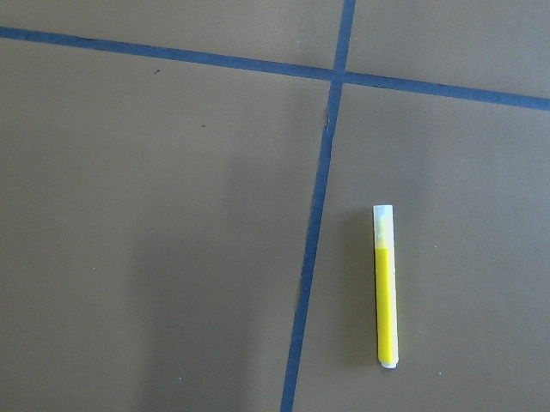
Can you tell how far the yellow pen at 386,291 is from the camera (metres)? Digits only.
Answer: 0.33
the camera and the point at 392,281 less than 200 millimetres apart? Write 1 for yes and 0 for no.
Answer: 0
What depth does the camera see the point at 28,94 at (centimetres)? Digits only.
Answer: 36
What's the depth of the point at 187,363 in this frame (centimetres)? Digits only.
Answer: 34
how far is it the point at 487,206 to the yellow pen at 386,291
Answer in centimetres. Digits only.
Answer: 11
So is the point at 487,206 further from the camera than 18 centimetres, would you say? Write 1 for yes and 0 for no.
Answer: 1
